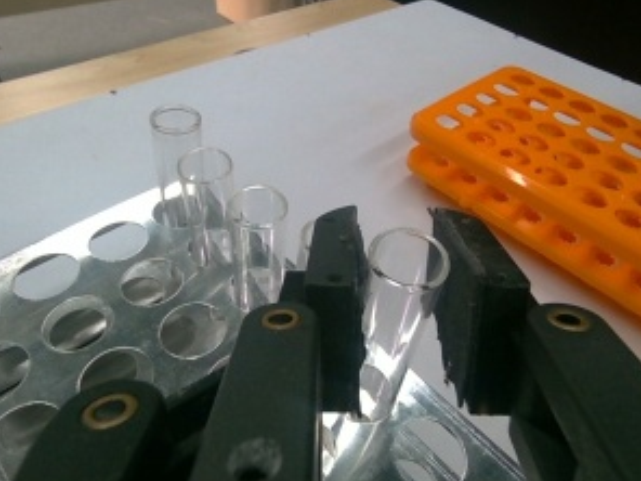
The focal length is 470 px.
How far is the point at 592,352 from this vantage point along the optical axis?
64 mm

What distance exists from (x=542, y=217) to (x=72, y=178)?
11.03 inches

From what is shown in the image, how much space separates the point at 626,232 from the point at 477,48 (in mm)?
317

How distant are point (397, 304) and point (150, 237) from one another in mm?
106

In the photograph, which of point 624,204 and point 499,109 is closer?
point 624,204

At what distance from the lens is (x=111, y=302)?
0.467ft

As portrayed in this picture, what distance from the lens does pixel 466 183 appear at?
0.909 ft

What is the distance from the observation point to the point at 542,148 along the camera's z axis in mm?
268

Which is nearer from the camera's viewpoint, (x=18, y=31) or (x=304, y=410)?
(x=304, y=410)

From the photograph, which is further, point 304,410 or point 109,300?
point 109,300

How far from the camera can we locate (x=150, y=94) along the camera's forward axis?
1.213 feet

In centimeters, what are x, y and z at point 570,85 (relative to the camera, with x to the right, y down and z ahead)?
(23.3, -14.4, 42.1)

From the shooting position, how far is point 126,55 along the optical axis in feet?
1.491

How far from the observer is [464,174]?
0.282 meters

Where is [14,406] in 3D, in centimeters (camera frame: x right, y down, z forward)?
(-7.6, 4.1, 12.0)

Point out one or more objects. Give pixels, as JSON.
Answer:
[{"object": "glass tube", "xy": [397, 306]}]

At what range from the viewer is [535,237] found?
0.823ft

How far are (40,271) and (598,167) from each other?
0.877 feet
